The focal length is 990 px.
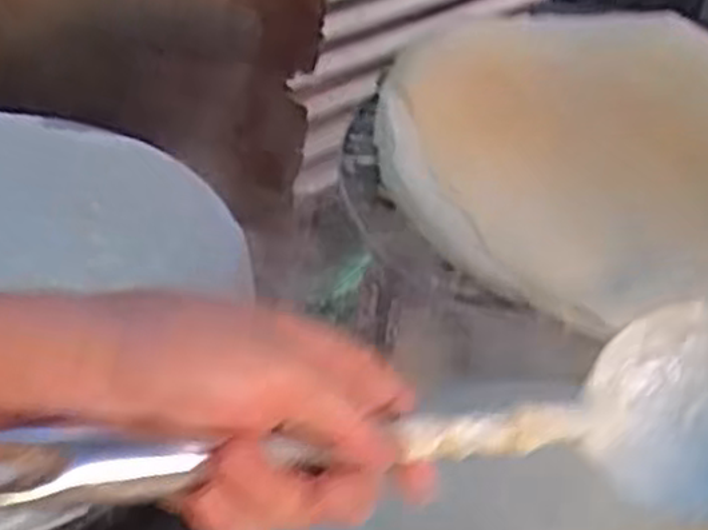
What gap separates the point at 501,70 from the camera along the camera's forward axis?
697mm

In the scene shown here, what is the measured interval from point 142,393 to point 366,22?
1.673 metres

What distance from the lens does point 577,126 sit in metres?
0.693

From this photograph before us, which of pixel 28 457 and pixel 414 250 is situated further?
pixel 414 250

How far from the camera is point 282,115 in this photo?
1414mm

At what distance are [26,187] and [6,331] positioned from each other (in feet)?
1.567

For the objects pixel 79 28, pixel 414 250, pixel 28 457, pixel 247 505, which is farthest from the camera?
pixel 79 28

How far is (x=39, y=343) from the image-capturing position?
28.0cm

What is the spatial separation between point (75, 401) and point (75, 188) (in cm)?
48.0

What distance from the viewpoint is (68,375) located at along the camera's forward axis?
0.915 feet

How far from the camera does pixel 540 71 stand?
70.6 cm

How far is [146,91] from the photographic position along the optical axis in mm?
1409

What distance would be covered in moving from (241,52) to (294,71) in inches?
3.04

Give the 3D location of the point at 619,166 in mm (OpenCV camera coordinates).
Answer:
(182, -68, 687)

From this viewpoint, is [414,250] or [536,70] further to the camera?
[536,70]

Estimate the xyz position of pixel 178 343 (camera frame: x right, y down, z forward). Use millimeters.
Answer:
(-51, 23, 282)

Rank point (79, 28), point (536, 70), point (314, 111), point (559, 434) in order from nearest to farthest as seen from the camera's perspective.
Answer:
point (559, 434) < point (536, 70) < point (79, 28) < point (314, 111)

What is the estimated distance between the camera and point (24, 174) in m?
0.727

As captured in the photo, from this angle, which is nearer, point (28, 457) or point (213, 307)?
point (28, 457)

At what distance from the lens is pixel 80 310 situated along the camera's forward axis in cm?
28.5

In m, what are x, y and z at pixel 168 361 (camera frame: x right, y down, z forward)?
(-0.053, 0.028, 0.281)

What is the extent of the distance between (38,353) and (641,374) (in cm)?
27.4

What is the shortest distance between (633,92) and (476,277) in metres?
0.203
